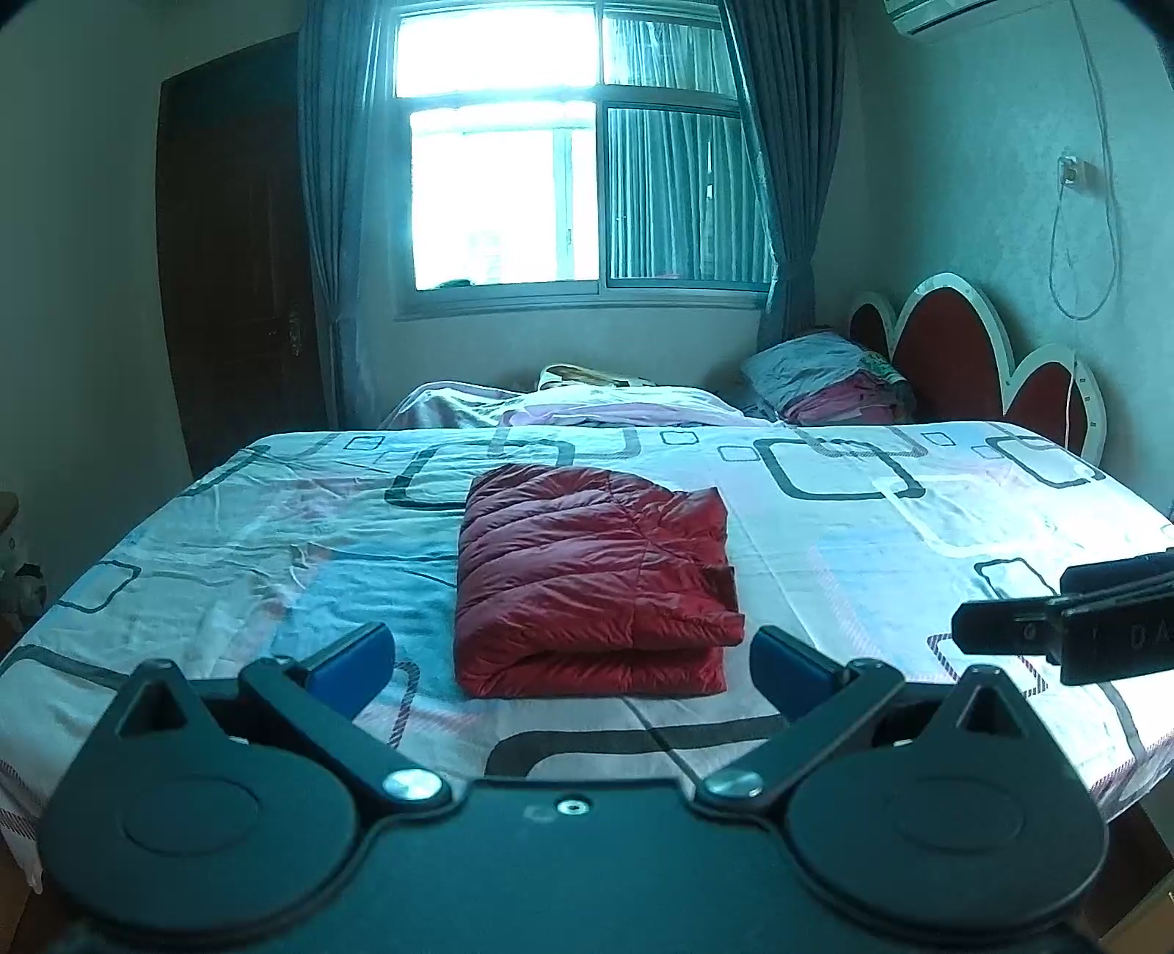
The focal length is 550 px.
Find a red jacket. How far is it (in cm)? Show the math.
Pixel: (595, 580)
Edge pixels: (457, 581), (734, 581)
Size in pixels = 734 - 457 = 277 px
Real size ≈ 19.3 cm
Depth = focal length × real size / size in pixels = 550 × 19.3 / 277 = 38.3 cm
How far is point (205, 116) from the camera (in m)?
1.545
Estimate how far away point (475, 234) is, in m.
2.096
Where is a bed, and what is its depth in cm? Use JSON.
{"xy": [918, 529], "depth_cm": 53.5}
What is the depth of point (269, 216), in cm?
179.5
